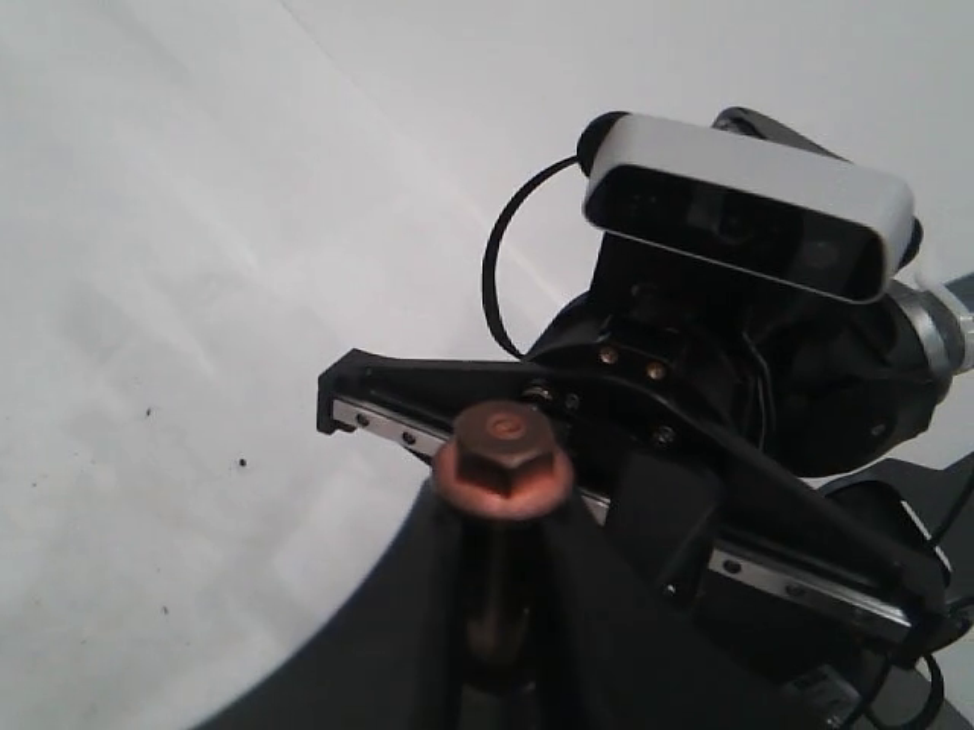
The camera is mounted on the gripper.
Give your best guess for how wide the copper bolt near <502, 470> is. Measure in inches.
0.7 in or so.
